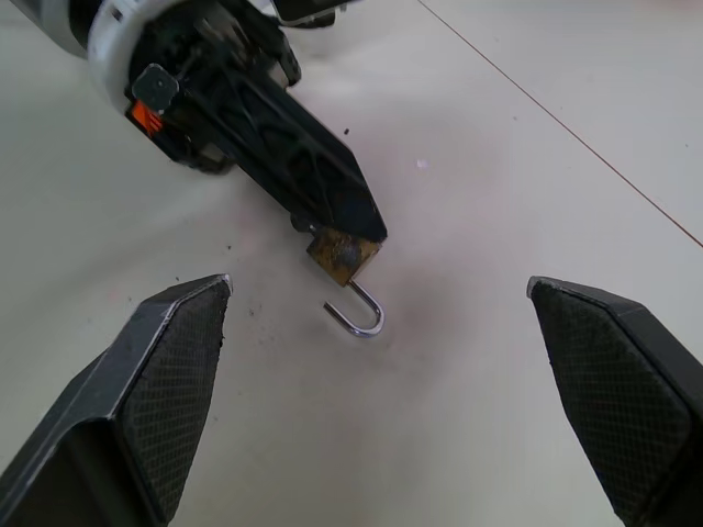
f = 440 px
A string stretched from pixel (558, 119) to the brass padlock located at (343, 253) would measure 17.8 cm.
The depth at the brass padlock located at (343, 253) is 17.2 cm.
From the viewpoint of this photo, pixel (187, 180) is 19.1 cm away.
From where the picture was taken, pixel (617, 466) is about 7.0 cm away.
From where the picture was taken, pixel (422, 19) is about 28.5 cm away.
